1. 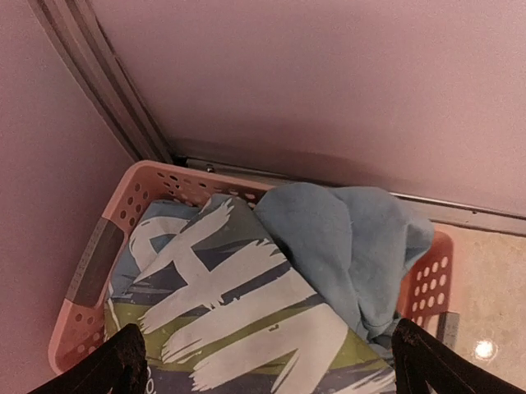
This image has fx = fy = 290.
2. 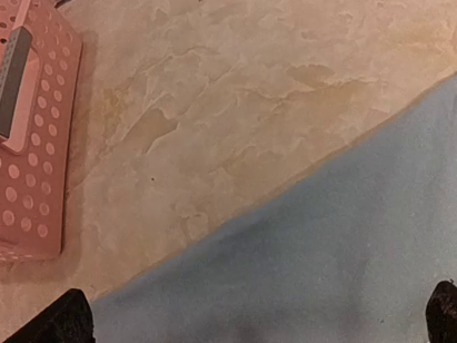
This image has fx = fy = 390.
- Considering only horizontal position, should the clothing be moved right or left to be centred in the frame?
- Left.
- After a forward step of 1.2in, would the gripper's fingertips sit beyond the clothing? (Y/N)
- N.
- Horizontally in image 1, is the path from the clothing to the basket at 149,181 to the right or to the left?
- Left.
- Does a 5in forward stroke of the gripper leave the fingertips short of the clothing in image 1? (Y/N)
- N.
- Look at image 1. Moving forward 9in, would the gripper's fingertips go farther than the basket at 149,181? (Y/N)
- Y.
